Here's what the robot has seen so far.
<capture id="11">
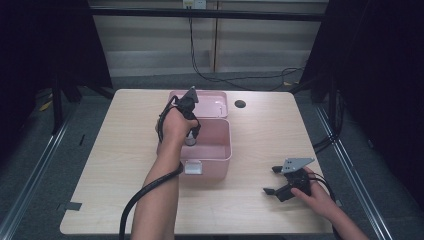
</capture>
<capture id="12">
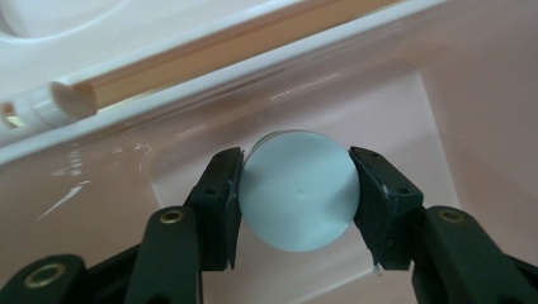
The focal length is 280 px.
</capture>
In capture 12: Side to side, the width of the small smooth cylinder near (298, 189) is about 1.5 inches.
